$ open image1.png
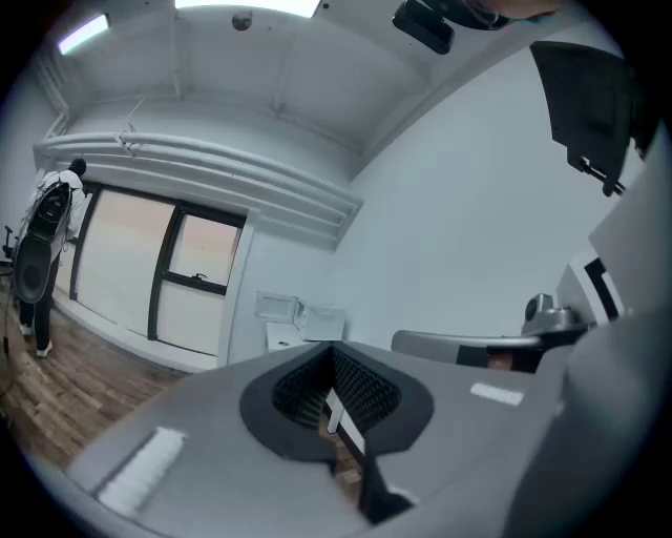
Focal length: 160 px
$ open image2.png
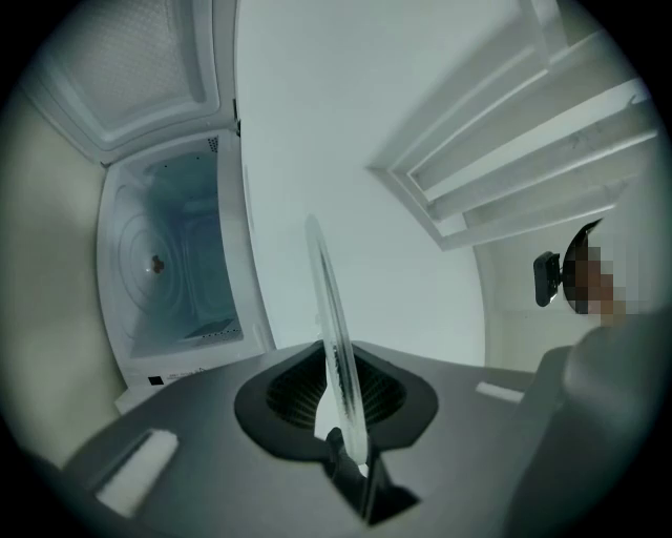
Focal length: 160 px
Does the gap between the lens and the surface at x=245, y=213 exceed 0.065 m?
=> Yes
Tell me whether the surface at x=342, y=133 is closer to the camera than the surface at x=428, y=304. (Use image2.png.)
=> Yes
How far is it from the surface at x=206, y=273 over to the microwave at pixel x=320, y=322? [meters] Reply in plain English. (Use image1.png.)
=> The Euclidean distance from the surface at x=206, y=273 to the microwave at pixel x=320, y=322 measures 1.46 m.
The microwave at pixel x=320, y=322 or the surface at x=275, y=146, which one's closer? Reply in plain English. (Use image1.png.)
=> Measured from the camera, the closer of the surface at x=275, y=146 and the microwave at pixel x=320, y=322 is the microwave at pixel x=320, y=322.
